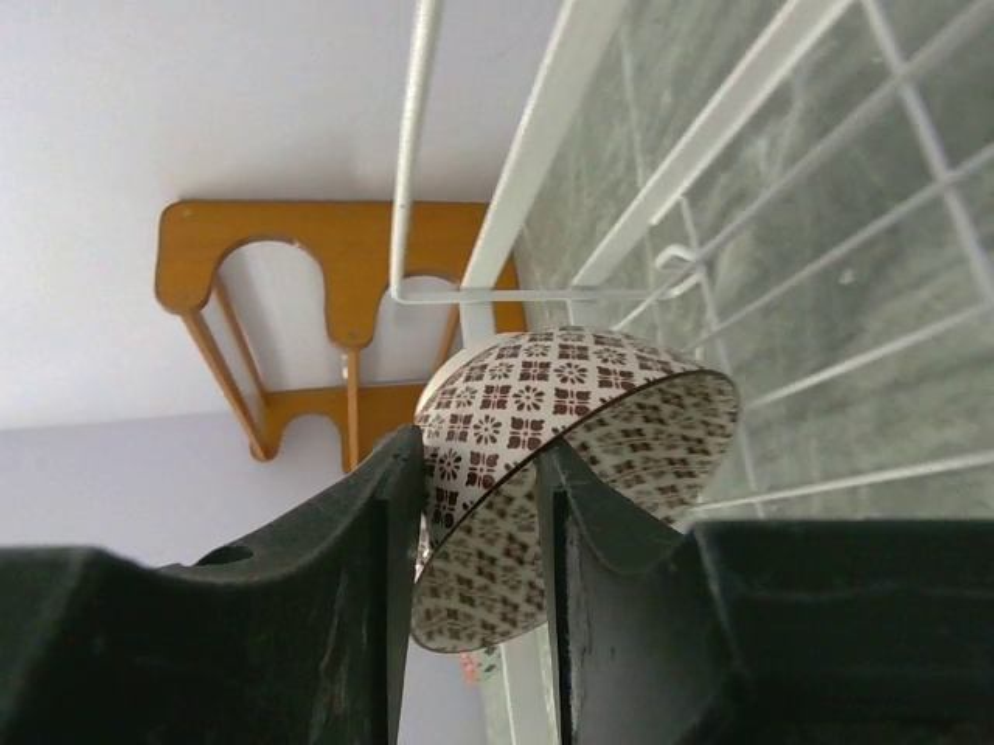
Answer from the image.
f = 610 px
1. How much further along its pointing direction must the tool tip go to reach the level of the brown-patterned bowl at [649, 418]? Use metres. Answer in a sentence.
Ignoring sideways offset, the brown-patterned bowl at [649, 418] is ahead of the fingertips along the tool axis by 0.029 m.
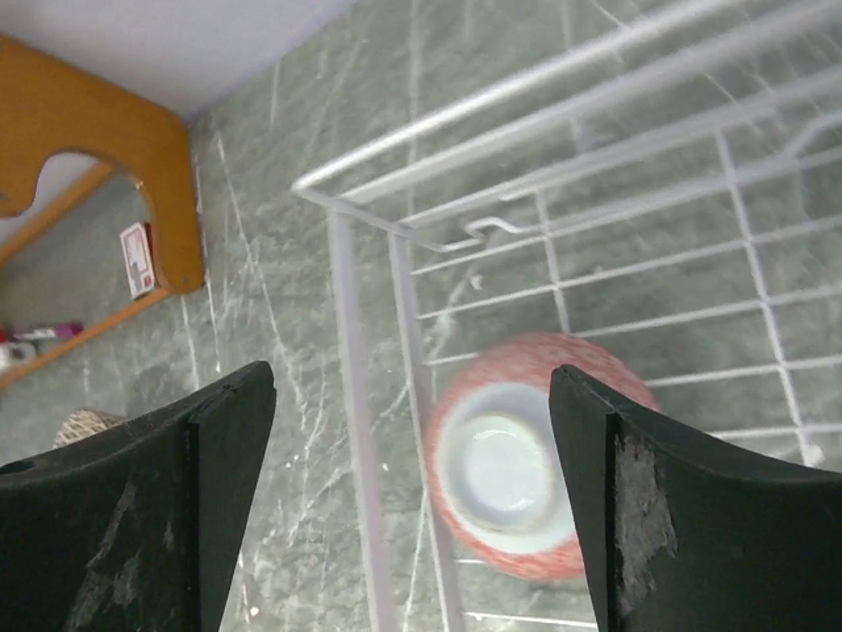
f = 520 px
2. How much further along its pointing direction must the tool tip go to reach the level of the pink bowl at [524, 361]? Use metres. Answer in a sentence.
Ignoring sideways offset, the pink bowl at [524, 361] is ahead of the fingertips along the tool axis by 0.044 m.
